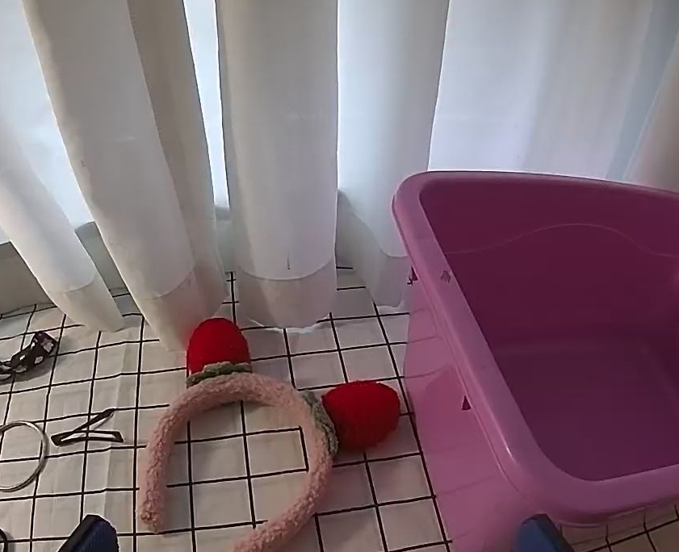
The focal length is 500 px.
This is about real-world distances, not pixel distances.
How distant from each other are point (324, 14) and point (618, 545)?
0.466 metres

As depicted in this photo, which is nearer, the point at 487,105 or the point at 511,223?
the point at 511,223

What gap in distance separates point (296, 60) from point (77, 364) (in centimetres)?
34.7

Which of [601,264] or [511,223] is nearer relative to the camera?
[511,223]

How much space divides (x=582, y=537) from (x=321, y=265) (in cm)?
32.2

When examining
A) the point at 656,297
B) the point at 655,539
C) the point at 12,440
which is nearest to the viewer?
the point at 655,539

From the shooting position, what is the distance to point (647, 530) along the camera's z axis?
1.094 feet

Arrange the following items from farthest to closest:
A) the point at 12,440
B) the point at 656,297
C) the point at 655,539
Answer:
the point at 656,297, the point at 12,440, the point at 655,539

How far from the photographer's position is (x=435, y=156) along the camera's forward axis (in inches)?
17.82

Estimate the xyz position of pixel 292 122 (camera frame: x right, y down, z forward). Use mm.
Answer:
(-32, -112, 345)

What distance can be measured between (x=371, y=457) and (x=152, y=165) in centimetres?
29.0

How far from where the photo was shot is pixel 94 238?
0.461 metres

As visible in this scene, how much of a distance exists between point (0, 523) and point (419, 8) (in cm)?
51.9

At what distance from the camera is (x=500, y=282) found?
0.415 m

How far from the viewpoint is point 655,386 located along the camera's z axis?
455mm

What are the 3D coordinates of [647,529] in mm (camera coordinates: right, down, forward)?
(278, 203, 334)

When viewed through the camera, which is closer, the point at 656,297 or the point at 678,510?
the point at 678,510

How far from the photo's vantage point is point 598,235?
1.326 feet

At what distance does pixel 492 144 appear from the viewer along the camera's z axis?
446mm

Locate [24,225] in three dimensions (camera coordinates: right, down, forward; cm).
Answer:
(-26.0, -5.7, 35.8)

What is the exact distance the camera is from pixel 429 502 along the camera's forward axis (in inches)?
14.02

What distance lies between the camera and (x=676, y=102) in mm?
353

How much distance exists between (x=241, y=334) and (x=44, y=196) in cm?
21.4
